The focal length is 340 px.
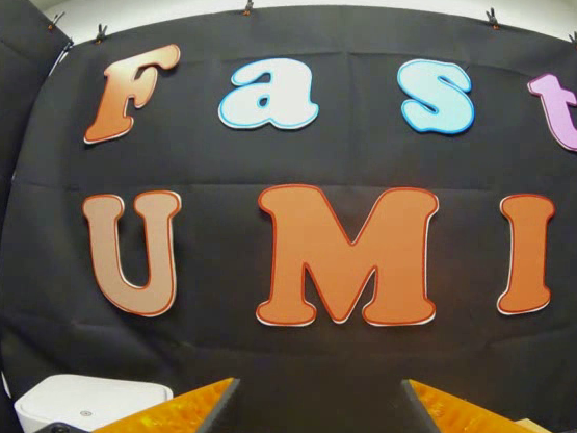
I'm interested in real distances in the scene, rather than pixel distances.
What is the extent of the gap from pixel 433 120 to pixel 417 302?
0.47 meters

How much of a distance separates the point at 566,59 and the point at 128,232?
144.1cm

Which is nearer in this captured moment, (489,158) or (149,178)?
(489,158)

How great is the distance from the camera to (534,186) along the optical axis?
2.063 feet

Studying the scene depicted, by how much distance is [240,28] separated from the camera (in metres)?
0.90

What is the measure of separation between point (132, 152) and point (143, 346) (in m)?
0.57

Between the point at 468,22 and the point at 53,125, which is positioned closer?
the point at 468,22

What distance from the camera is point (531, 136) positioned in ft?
2.13

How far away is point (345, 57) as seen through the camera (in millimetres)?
788

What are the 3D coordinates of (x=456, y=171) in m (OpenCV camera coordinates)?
(0.371, -0.116, 0.663)

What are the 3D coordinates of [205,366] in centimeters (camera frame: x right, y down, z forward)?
(-20.4, 39.8, 69.6)

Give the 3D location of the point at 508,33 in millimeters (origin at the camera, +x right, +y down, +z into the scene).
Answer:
(671, -666, 723)

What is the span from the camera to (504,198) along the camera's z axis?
0.64m

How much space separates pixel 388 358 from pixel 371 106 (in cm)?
65.3

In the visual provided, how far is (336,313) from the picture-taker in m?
0.65

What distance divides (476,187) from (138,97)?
0.96 meters

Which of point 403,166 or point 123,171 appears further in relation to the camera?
point 123,171

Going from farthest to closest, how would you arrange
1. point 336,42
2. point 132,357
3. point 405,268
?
point 336,42 → point 132,357 → point 405,268

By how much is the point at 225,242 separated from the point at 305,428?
54.1cm

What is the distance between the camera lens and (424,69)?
2.388ft

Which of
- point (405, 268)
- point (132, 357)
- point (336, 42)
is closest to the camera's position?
point (405, 268)

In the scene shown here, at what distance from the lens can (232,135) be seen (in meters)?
0.78

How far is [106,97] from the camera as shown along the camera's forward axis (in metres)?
0.90
